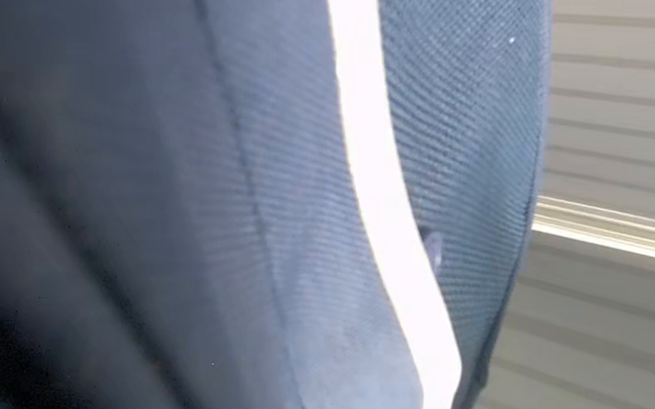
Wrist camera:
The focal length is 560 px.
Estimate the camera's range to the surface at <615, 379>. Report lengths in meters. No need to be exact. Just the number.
0.80
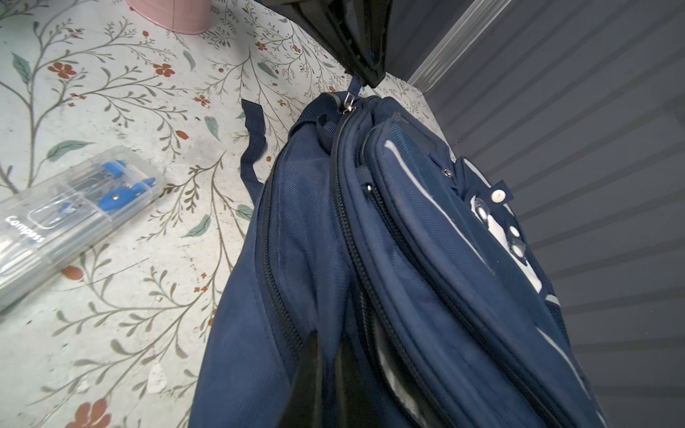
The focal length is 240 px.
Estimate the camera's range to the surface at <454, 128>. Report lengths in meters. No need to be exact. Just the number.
0.64
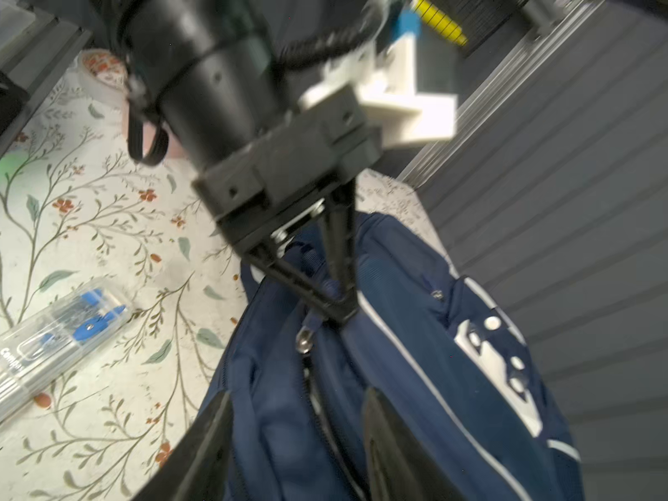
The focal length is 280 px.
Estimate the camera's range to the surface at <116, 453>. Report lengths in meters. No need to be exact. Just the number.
0.18
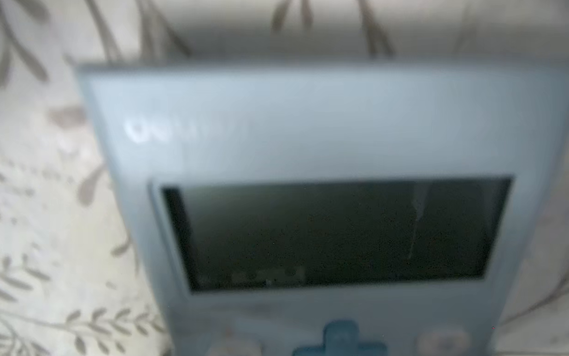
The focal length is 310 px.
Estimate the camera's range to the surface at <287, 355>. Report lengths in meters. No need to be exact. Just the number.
0.07
